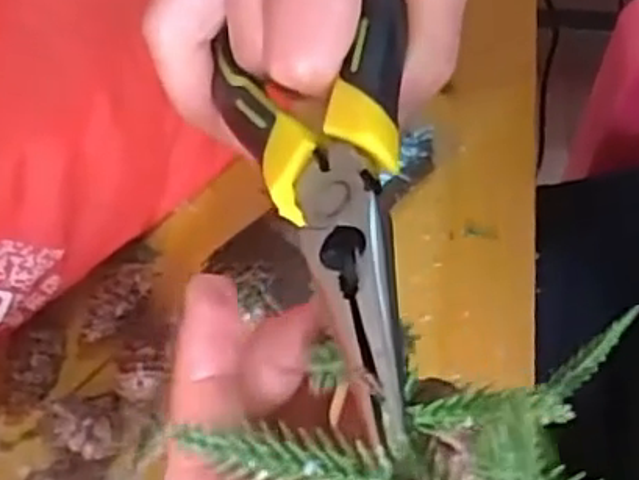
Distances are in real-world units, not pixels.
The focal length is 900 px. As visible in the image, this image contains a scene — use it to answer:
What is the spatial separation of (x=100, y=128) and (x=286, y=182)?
17.2 centimetres

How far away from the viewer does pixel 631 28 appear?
47.3 cm

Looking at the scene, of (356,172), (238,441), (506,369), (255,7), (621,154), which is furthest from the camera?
(621,154)

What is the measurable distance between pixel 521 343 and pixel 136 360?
0.165 metres

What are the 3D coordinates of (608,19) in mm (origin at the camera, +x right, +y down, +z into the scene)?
(310, -237, 922)

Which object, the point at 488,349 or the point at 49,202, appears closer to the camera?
the point at 49,202

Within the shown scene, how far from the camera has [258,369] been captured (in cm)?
22.0

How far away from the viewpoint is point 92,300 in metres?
0.401

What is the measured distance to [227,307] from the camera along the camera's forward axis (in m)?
0.205

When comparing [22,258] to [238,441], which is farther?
[22,258]

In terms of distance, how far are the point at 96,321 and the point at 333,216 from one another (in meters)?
0.231

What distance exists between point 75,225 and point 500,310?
18.4cm

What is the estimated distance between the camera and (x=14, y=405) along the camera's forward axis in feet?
1.324

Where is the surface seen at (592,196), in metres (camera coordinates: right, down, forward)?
(0.166, -0.026, 0.527)

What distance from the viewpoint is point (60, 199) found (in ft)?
1.163

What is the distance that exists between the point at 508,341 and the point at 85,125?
0.199 metres

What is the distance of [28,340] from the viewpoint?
394 mm

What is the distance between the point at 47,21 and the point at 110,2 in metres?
0.027

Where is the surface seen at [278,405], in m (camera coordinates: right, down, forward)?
(-0.009, 0.039, 0.221)

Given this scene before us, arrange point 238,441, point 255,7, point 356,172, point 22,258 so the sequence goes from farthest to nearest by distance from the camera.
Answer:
point 22,258 > point 255,7 > point 356,172 > point 238,441

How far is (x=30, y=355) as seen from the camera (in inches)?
15.44

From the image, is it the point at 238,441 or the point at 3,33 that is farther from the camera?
the point at 3,33

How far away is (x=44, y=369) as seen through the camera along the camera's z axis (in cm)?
39.4
